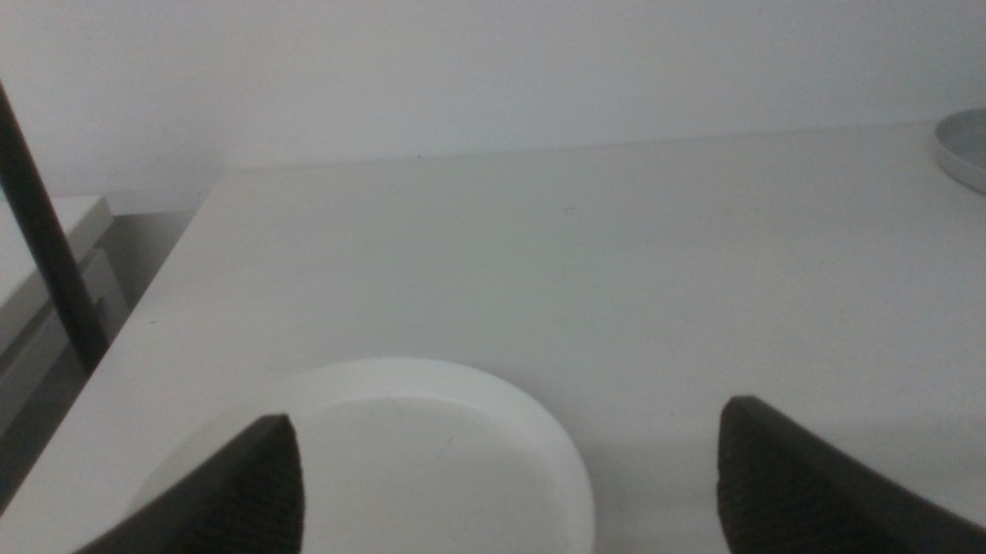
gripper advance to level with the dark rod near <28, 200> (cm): 26.4
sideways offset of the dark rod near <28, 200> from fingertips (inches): left 9.8
